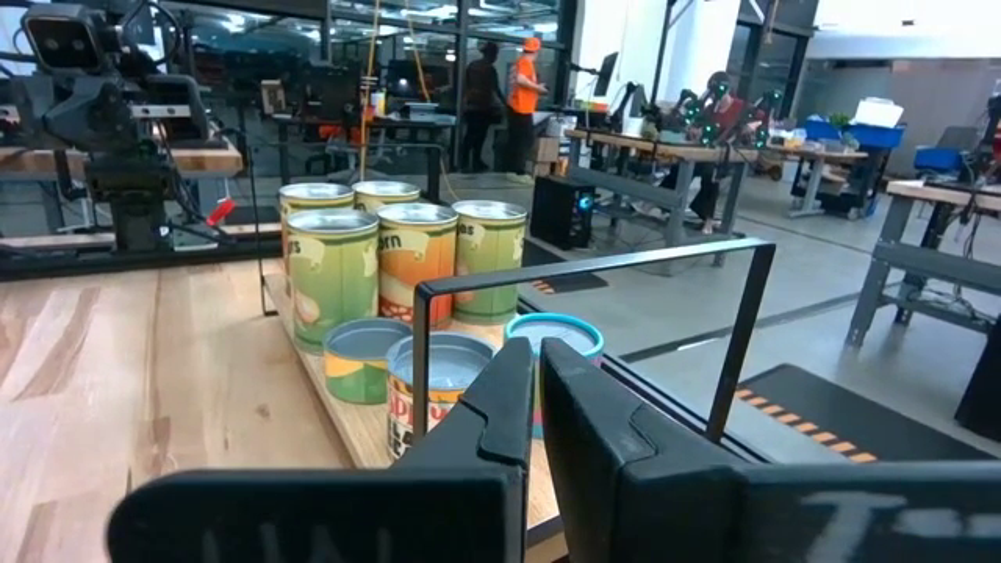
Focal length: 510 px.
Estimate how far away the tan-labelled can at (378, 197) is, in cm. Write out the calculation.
Physical span ≈ 5.9 cm
Edge pixels: (355, 197), (418, 197)
Span in pixels = 418 - 355 = 63 px
Distance from the camera = focal length · physical span / span in pixels = 510 · 5.9 / 63 = 47.8 cm
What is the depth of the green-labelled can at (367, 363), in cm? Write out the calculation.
Physical span ≈ 5.8 cm
Edge pixels: (367, 319), (367, 402)
Span in pixels = 402 - 319 = 83 px
Distance from the camera = focal length · physical span / span in pixels = 510 · 5.8 / 83 = 35.6 cm
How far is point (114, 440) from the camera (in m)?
0.344
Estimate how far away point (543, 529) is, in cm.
26.1
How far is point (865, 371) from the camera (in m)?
2.292
